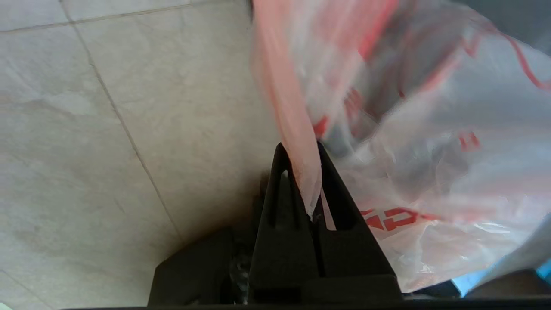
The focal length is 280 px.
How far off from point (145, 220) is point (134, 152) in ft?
0.463

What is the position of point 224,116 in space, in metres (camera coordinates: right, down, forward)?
(-0.071, -0.061, 0.411)

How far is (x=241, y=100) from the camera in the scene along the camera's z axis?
40.2 cm

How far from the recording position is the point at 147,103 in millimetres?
378

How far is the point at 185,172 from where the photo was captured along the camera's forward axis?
45.4 centimetres

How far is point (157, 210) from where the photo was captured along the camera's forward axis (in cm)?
48.5

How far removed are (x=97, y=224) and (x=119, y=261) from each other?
103 millimetres

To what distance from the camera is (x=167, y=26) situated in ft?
1.076

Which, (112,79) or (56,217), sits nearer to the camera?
(112,79)

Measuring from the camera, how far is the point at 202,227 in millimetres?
530

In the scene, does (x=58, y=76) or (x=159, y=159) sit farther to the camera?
(x=159, y=159)

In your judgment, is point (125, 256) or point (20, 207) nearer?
point (20, 207)

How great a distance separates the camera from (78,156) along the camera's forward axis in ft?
1.317

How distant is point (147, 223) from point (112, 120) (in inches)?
7.92

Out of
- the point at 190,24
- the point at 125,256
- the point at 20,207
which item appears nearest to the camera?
the point at 190,24

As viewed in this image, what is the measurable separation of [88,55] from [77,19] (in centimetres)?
3.9

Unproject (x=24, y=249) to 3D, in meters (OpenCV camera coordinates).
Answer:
(-0.412, 0.152, 0.469)

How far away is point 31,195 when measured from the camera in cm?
41.8

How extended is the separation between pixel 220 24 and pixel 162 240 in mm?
393

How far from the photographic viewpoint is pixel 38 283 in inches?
20.43

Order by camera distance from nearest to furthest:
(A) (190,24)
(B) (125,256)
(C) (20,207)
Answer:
(A) (190,24) → (C) (20,207) → (B) (125,256)

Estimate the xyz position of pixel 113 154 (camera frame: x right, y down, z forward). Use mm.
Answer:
(-233, -4, 411)

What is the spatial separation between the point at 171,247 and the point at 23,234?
0.229 m
